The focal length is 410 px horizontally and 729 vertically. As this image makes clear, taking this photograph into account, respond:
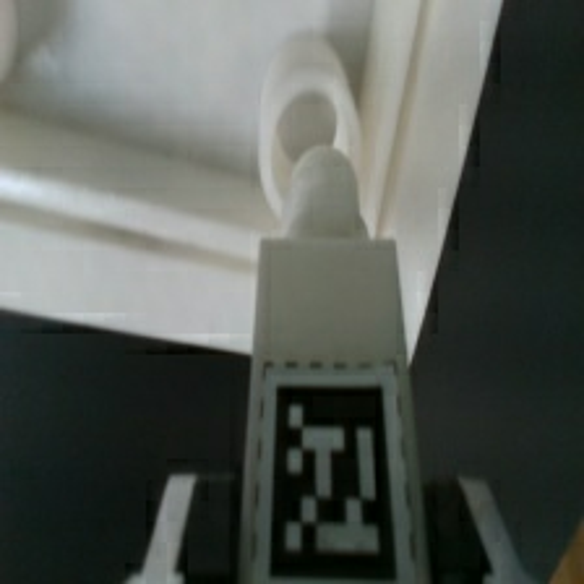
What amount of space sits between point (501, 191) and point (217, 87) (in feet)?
0.388

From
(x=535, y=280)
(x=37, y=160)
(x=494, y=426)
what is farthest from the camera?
(x=494, y=426)

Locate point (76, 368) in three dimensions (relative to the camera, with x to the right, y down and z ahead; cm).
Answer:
(-9.8, 2.1, 18.6)

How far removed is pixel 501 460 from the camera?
0.750ft

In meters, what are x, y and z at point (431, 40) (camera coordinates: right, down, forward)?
(0.040, -0.041, 0.121)

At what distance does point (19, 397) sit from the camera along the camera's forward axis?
0.617 feet

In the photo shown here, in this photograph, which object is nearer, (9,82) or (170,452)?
(9,82)

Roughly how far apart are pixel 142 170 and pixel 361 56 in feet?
0.267

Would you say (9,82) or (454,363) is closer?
(9,82)

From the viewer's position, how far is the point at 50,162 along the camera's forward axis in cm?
13.8

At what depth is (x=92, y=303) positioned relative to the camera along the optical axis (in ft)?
0.471

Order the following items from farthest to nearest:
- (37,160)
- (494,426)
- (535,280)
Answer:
(494,426), (535,280), (37,160)

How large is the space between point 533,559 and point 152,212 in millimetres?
260

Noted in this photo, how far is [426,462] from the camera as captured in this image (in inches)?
8.82

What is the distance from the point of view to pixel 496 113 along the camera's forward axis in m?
0.161

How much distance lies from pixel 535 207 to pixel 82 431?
0.703 feet

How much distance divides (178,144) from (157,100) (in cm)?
1.1

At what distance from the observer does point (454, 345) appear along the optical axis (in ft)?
0.652

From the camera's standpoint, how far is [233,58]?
0.144 meters

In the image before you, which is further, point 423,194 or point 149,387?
point 149,387

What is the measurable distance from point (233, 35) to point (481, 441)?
174 mm

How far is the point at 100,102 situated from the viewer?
14.5 centimetres

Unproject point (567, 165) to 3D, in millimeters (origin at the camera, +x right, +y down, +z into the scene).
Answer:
(112, -28, 171)
